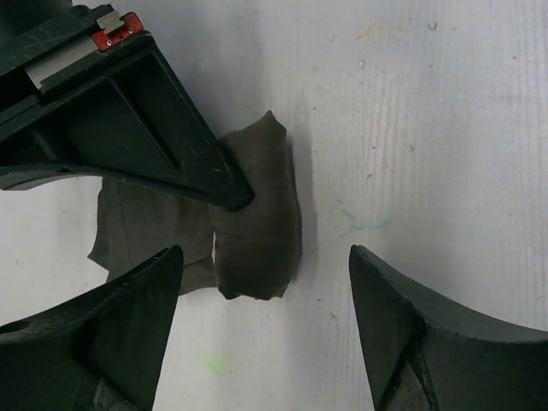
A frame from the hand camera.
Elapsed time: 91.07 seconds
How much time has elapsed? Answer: The elapsed time is 91.07 seconds.
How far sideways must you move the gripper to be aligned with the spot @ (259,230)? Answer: Left 0.006m.
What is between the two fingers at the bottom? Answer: Nothing, the gripper looks open and empty
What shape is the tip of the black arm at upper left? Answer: Tapered with a rounded end
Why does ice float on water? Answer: Ice floats because it is less dense than liquid water.
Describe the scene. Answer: A dark grey piece of fabric lies folded on a pale, scuffed surface marked with small coloured stains. A black mechanical arm with a red part reaches in from the upper left and touches the fabric. Two dark gripper fingers show at the bottom edge.
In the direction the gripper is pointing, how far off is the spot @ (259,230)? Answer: 0.022m.
